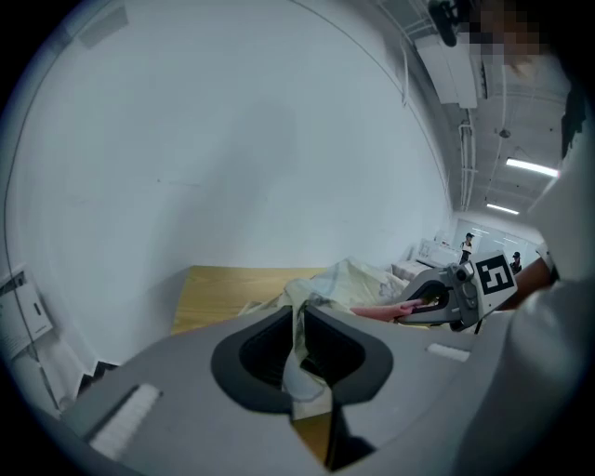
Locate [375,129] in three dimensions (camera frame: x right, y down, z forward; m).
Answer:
(0.421, -0.589, 0.609)

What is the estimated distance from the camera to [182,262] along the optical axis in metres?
0.367

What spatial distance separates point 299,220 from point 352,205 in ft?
0.973

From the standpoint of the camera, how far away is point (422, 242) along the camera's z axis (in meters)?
1.151

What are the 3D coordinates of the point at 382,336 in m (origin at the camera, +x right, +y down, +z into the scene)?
(0.041, 0.050, 0.054)

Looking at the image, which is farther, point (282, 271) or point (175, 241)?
point (282, 271)

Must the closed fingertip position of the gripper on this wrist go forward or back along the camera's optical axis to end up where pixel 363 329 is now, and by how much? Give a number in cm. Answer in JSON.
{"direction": "back", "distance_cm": 4.6}

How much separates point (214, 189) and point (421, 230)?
1.917 m

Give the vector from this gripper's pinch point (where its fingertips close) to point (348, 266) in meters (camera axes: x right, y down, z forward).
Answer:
(0.110, 0.019, 0.211)

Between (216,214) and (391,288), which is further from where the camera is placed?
(216,214)

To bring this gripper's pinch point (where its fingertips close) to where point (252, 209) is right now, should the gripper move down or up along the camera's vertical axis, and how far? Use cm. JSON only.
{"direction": "up", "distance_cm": 13.9}

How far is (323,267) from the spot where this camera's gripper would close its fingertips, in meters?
0.564

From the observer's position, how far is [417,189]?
104.3cm

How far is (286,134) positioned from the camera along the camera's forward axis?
1.376ft

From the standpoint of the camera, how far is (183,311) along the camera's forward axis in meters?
0.224

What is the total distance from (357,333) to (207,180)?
464 millimetres

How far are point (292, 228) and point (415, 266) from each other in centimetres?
117.0

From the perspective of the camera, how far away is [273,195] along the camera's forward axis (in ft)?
1.511

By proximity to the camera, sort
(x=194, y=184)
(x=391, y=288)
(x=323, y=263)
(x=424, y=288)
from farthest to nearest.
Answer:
(x=323, y=263), (x=194, y=184), (x=391, y=288), (x=424, y=288)

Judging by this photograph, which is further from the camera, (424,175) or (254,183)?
(424,175)

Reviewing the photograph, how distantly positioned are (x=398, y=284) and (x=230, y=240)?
0.487 m

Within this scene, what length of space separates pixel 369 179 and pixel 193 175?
0.764 m

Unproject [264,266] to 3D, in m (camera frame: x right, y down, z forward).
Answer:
(-0.129, 0.114, 0.511)

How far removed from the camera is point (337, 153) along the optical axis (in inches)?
21.01

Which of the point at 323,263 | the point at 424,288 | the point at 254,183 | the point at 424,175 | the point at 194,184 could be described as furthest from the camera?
the point at 424,175

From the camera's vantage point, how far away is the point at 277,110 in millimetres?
378

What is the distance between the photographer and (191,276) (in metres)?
0.338
